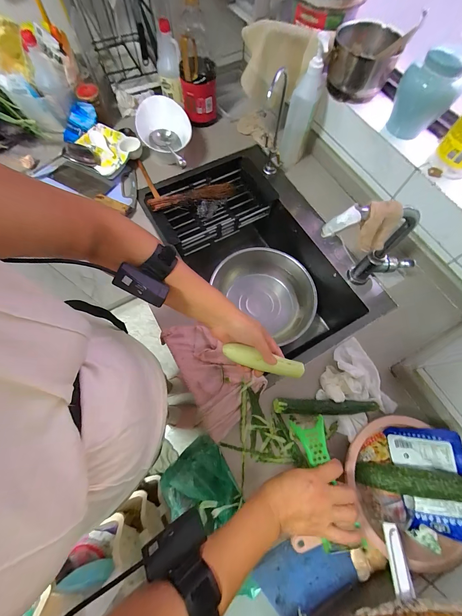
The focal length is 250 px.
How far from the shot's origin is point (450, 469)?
0.423m

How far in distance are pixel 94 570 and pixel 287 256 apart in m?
0.978

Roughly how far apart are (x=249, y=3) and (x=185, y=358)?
1.033m

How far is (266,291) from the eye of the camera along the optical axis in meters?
0.836

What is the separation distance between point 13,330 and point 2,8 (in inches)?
44.59

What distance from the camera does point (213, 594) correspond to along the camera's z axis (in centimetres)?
26.7

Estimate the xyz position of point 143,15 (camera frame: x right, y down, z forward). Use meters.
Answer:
(-0.274, -0.917, 0.781)

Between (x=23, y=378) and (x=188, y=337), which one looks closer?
(x=23, y=378)

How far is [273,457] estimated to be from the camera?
1.662 ft

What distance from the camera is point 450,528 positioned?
0.404 meters

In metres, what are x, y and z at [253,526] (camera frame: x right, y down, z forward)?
(0.029, 0.281, 0.321)

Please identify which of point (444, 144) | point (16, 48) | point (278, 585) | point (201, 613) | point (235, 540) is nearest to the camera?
point (201, 613)

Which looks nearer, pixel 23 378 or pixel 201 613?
pixel 23 378

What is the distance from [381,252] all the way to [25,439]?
0.658 metres

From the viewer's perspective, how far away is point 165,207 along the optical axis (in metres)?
0.723

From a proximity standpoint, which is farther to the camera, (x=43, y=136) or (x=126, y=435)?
(x=43, y=136)

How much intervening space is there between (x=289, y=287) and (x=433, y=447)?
0.515 meters

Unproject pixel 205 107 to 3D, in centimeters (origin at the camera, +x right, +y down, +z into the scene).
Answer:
(-8.2, -65.0, 80.7)

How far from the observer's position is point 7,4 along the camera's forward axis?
28.50 inches

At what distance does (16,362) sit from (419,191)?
0.823m

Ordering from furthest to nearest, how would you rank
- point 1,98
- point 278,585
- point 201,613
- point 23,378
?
point 1,98 > point 278,585 > point 201,613 > point 23,378

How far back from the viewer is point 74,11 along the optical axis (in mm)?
746

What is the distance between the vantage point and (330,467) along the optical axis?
38.2cm
